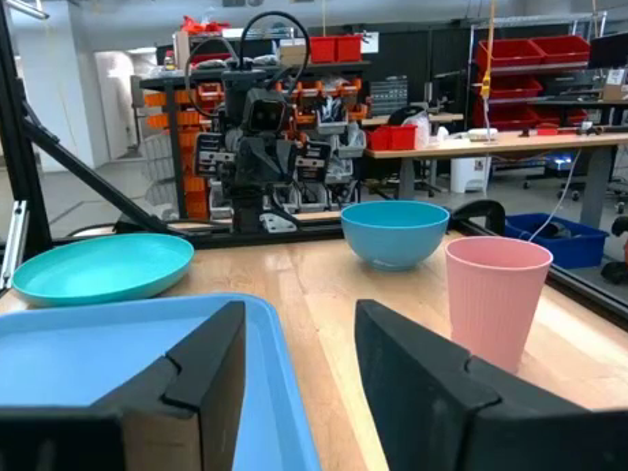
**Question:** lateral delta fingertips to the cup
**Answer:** 18.5cm to the right

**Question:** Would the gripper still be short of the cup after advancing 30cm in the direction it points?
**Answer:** No

